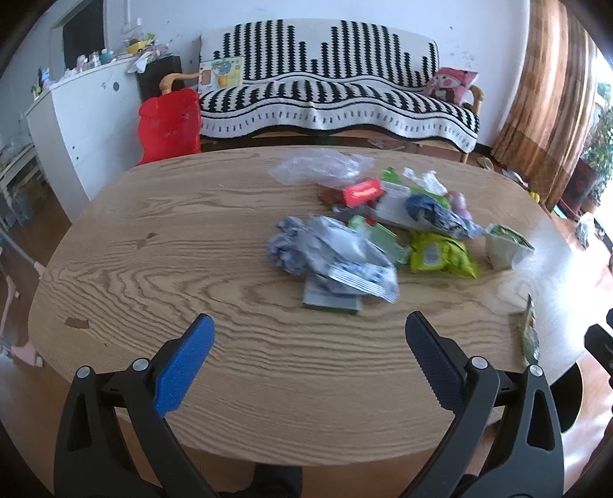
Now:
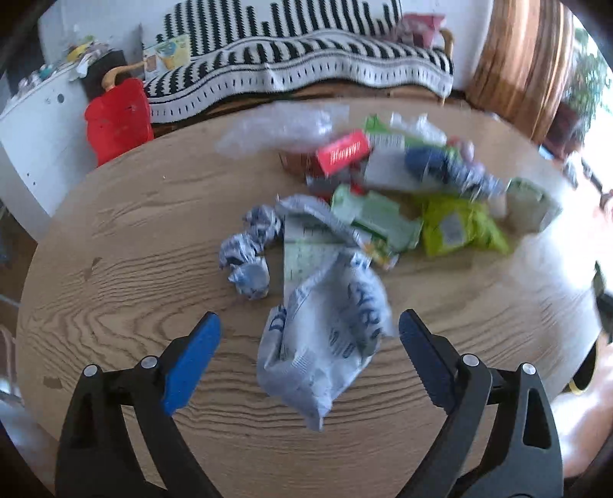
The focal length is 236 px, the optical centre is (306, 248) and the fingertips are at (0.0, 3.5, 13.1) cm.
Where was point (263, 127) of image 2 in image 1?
[307, 164]
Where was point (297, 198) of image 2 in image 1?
[324, 219]
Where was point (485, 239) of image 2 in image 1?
[457, 265]
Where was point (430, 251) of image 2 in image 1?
[413, 268]
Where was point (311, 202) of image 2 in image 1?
[333, 223]
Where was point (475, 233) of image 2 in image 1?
[448, 260]
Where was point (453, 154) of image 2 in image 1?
[445, 203]
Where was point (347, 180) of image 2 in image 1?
[362, 213]
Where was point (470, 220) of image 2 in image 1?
[446, 249]
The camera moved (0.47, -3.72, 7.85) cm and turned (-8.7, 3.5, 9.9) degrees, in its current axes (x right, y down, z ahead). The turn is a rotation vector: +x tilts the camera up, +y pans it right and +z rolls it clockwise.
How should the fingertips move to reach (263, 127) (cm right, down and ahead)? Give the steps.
In image 1: (307, 164)
Lens distortion: too large to triangulate
Depth ≈ 22.3 cm
Right of the camera ≈ -4.6 cm
Down from the camera ≈ -12.7 cm
From the fingertips = (right, down, depth) - fingertips = (-4.6, -12.7, 22.3) - (0.0, 3.5, 13.1) = (-4.6, -16.2, 9.2) cm
Would closing now pinch that exact spot? no
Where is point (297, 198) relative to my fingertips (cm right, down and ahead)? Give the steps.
In image 1: (324, 219)
Lens distortion: small
With the camera's turn undone = (324, 219) rotated by (8.7, -3.5, -9.9) degrees = (301, 180)
Shift in y = 180 - 198 = -18 px
Pixels from centre = 180 - 248 = -68 px
Depth = (focal length · move down - pixels from centre · move ahead) / shift = (236 · (-3.72) - (-68) · 7.85) / (-18) = (-877.92 - (-533.8)) / (-18) = -344.12 / (-18) = 19.1 cm
Right of the camera = (x - centre x) · depth / focal length = (297 - 306) · 19.1 / 236 = -0.7 cm
Down from the camera = (y - centre y) · depth / focal length = (198 - 248) · 19.1 / 236 = -4.0 cm
From the fingertips = (right, down, depth) - fingertips = (-0.7, -4.0, 19.1) - (0.0, 3.5, 13.1) = (-0.7, -7.5, 6.0) cm
Would closing now pinch that exact spot? no
